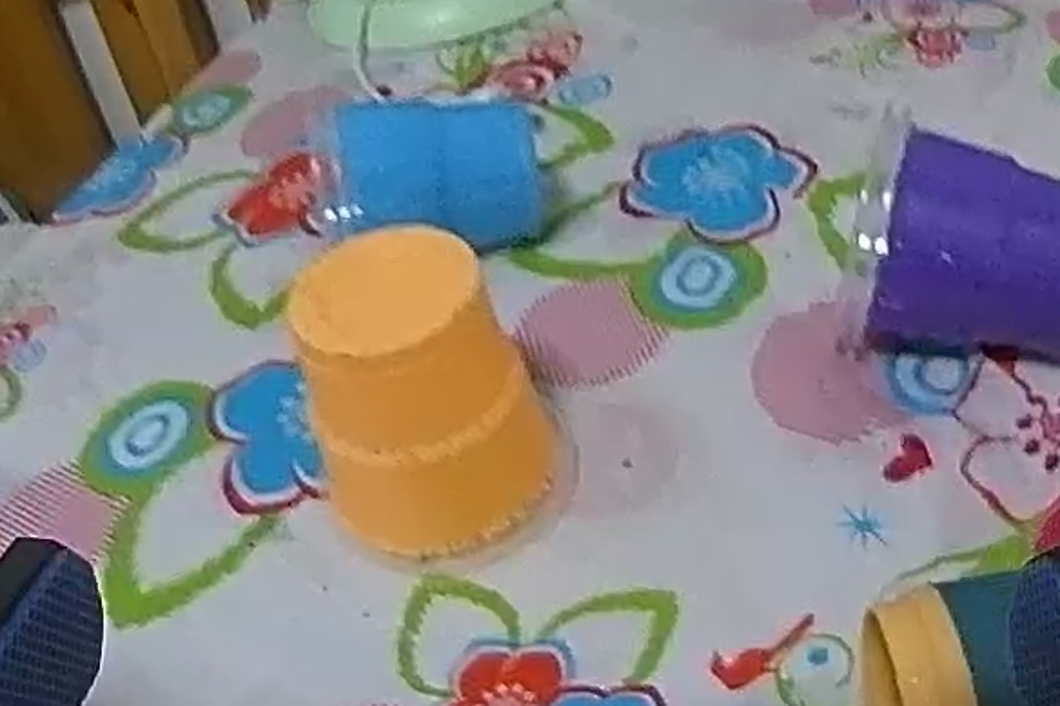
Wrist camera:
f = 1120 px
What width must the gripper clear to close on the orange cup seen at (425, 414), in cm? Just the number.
5.9
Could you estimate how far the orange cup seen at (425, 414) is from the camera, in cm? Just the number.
28.3
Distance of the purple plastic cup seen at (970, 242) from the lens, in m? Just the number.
0.302
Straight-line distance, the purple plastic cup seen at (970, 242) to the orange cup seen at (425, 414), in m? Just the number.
0.158
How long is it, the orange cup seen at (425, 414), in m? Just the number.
0.092
